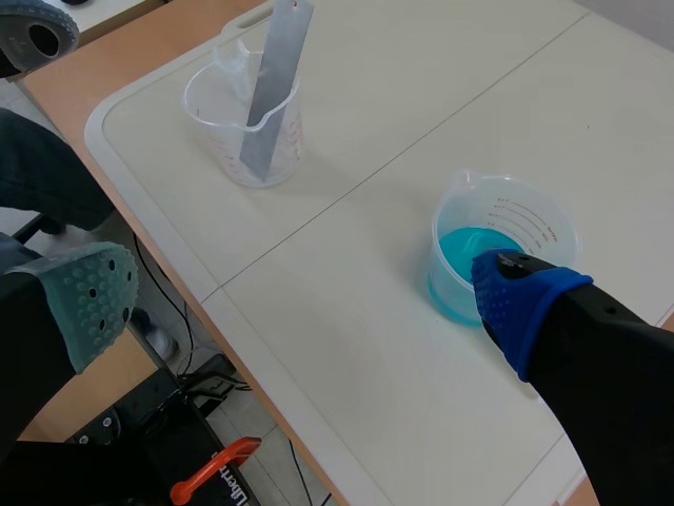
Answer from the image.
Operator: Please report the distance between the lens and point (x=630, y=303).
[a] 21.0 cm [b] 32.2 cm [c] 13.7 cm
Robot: b
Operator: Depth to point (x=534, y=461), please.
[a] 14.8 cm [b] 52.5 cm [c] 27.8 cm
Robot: c
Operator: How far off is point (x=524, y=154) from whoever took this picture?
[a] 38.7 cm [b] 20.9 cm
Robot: a
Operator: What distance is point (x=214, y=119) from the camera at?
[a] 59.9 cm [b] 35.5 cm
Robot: b
